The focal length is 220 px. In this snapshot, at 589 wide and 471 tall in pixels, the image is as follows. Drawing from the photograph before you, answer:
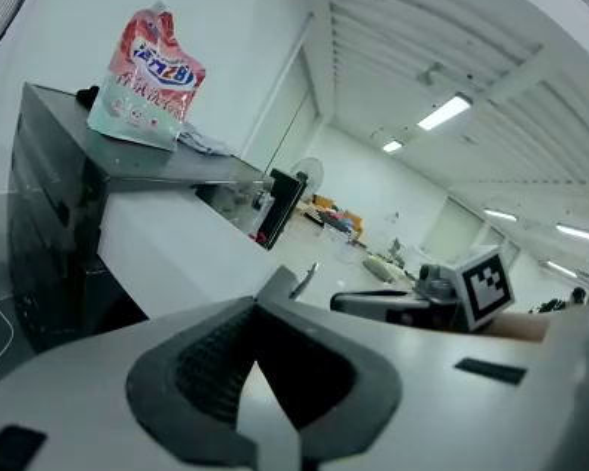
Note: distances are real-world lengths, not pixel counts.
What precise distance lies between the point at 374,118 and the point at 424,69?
7.008 ft

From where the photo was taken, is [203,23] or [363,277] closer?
[203,23]

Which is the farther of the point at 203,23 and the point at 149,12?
the point at 203,23

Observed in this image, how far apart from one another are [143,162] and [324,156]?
17.540 feet

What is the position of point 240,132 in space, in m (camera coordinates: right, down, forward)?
(-0.486, -0.942, 1.873)

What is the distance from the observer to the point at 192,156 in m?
0.432

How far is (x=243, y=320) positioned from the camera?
0.341 feet

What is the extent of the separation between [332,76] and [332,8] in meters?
1.549

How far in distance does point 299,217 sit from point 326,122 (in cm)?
239.1

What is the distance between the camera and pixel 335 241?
483.7 centimetres

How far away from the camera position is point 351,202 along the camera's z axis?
5.418 metres

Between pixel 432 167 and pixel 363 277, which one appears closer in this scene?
pixel 363 277

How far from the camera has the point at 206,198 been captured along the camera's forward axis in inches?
14.60

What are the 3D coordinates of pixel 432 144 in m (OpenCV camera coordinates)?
(2.660, -1.572, 3.804)

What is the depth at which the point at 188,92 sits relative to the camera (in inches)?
13.56

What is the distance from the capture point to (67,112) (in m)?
0.227

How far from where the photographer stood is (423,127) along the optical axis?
9.116ft

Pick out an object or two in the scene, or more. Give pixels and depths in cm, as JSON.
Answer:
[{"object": "drawer", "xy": [171, 242], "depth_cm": 22.0}]
